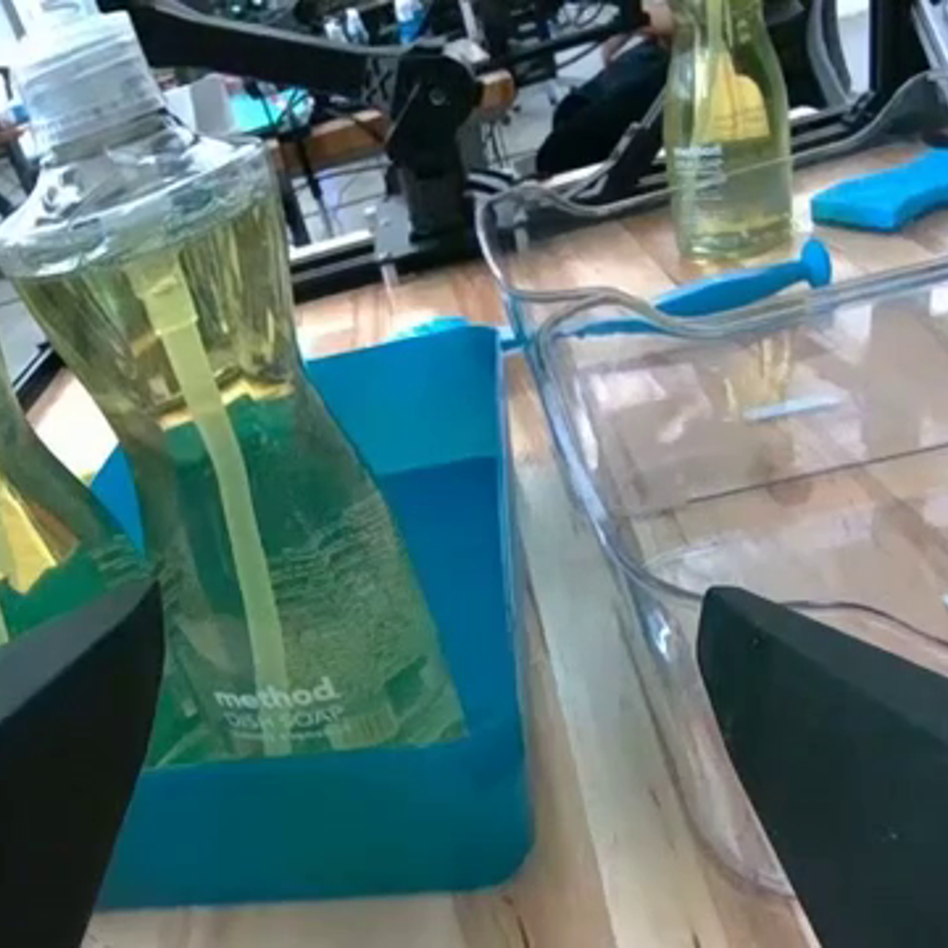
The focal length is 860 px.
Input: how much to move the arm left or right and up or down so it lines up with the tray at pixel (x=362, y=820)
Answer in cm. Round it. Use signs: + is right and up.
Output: [-1, -11]
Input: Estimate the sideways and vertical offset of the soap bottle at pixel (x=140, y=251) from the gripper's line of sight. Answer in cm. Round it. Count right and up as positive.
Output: [-6, 4]
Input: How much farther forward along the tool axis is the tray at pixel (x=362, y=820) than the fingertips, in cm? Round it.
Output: 9
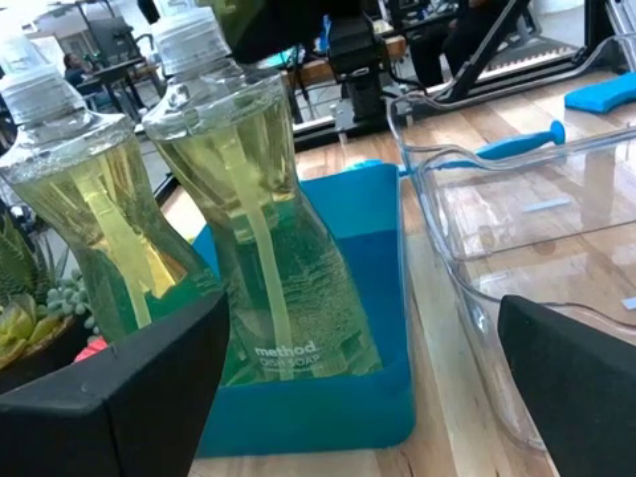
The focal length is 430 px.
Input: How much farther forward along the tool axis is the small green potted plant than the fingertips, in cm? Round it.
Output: 20
